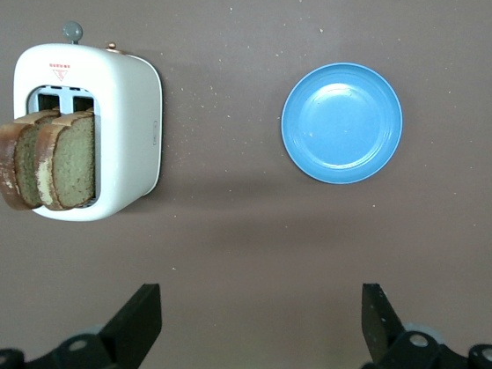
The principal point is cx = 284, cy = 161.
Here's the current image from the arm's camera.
<question>Please provide the x, y, z coordinates, in m, of the toasted bread slice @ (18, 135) in a frame centered at the closed fingertips of the gripper and aligned with the camera (x right, y down, z forward).</question>
<answer>(-0.263, -0.089, 0.184)</answer>
